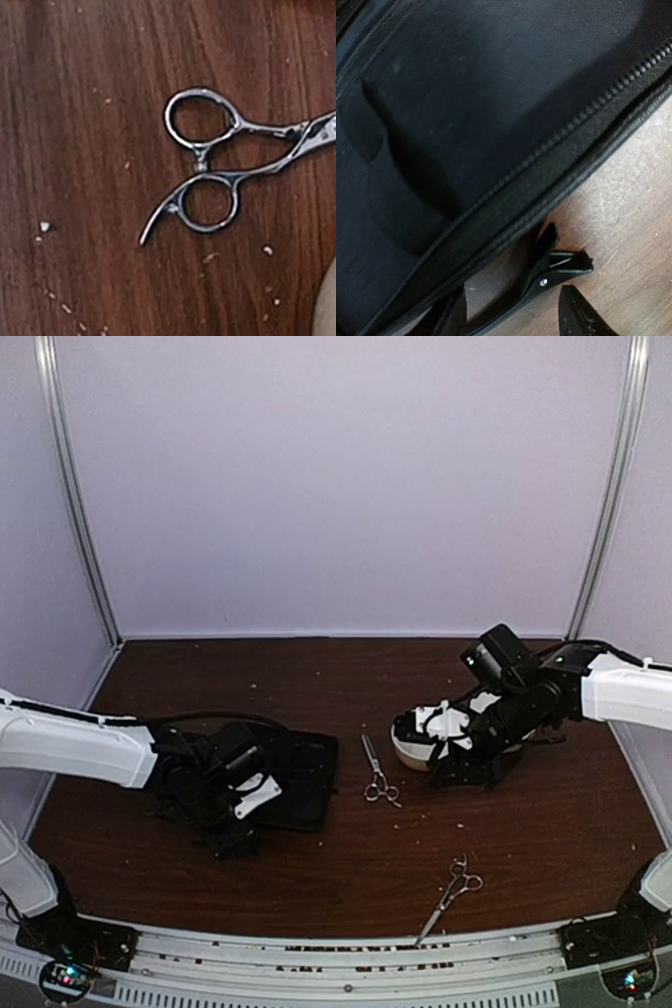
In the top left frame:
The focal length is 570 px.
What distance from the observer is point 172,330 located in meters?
0.217

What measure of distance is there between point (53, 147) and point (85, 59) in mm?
38

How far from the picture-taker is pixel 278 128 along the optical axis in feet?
0.758

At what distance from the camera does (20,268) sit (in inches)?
8.16

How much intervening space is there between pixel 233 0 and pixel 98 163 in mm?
92

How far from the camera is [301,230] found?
232mm

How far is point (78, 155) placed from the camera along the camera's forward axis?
216mm

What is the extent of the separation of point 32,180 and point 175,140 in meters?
0.058

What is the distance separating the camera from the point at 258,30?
0.780ft

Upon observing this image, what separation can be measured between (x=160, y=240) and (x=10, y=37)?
0.100 m

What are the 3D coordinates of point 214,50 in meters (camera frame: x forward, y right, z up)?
(0.232, 0.019, 0.049)

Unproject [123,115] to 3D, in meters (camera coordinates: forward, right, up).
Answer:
(0.221, -0.017, 0.021)

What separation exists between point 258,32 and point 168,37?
0.040 metres

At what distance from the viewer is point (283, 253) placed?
0.752ft

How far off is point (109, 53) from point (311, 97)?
0.293 feet

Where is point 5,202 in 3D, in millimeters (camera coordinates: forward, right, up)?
(209, -62, -13)

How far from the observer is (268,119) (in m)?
0.234

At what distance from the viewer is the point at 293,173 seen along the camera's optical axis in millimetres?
234
